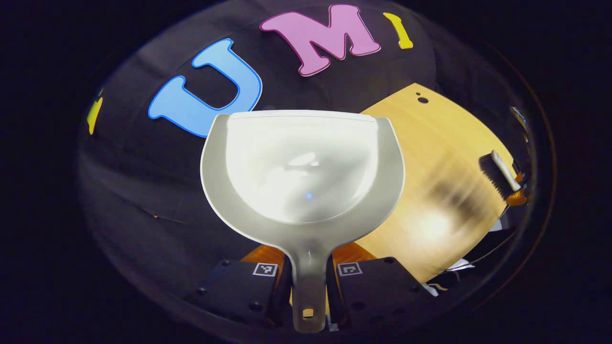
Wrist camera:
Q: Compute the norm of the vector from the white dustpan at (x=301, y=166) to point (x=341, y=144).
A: Just about 4.4 cm.
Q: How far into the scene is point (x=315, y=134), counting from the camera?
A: It's roughly 13.5 cm from the lens.
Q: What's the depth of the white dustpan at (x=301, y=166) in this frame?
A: Maybe 13.4 cm.
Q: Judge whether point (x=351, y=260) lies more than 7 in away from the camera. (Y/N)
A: N
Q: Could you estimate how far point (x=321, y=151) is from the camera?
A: It's 13.5 cm away.
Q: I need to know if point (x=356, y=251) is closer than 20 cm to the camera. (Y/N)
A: Y
